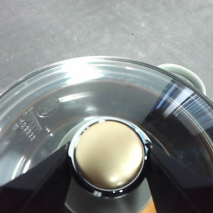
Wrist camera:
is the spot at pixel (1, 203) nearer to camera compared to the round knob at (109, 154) Yes.
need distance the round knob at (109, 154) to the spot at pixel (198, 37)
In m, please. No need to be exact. 0.42 metres.
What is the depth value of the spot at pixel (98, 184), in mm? 99 millimetres.
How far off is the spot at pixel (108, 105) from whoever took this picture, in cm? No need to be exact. 19 centimetres.
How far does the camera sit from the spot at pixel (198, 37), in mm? 437 millimetres.
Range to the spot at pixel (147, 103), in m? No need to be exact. 0.18 metres.
